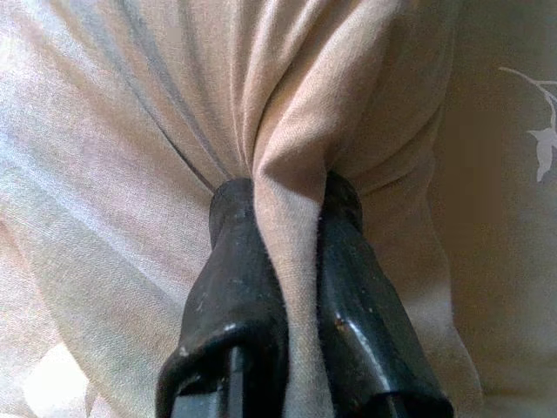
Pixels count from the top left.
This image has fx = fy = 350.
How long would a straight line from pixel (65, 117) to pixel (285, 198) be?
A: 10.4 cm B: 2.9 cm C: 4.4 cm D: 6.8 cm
D
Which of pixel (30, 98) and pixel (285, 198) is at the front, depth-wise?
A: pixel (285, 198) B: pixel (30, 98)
A
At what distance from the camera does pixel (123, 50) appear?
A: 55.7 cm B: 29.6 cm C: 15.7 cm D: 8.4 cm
D
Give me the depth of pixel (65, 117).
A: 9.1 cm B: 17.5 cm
A
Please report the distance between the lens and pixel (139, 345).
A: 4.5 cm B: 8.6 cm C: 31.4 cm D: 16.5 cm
B
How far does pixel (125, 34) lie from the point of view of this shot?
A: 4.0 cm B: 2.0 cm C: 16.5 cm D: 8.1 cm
D
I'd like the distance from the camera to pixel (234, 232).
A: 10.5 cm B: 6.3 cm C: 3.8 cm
B
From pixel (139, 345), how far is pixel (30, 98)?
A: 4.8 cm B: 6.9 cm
B
